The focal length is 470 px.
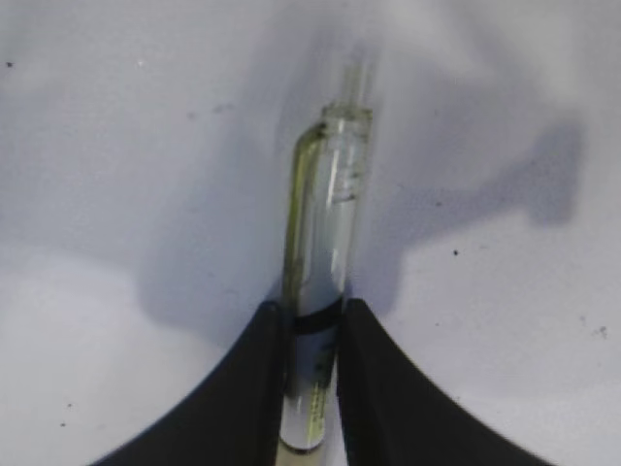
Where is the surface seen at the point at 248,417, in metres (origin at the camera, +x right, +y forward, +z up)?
(-0.009, 0.071, -0.030)

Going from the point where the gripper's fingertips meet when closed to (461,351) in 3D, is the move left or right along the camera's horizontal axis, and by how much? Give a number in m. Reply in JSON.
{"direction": "right", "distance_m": 0.040}

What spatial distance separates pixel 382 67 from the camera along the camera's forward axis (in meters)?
0.10

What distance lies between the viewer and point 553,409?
13.2cm

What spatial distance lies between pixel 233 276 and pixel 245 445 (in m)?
0.06

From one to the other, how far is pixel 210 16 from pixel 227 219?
0.04m

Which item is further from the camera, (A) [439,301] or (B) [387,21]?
(A) [439,301]

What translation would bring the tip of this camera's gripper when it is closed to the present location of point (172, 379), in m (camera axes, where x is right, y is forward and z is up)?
(-0.035, 0.003, -0.017)

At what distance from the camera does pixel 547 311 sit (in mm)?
123

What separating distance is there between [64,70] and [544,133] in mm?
106

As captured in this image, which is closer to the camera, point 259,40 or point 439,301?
point 259,40

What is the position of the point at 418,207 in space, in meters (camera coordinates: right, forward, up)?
(0.025, 0.113, 0.002)

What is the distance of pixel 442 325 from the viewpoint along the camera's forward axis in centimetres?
12.3

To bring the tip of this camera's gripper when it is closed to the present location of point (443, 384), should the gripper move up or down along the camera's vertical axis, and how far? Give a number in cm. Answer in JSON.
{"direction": "down", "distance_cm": 2.0}

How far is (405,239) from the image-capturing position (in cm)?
11.5

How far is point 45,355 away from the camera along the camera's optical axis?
0.12 meters

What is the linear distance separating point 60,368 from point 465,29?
0.13 meters

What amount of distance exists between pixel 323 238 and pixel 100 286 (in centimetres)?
5.6

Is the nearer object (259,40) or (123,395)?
(259,40)

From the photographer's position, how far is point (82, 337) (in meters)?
0.12

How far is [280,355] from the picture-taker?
0.11 m

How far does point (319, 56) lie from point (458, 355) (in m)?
0.08

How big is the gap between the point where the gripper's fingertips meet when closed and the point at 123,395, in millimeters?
53

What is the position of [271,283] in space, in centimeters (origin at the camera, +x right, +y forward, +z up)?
(-1.0, 11.7, -1.7)

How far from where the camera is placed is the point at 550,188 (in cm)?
11.3
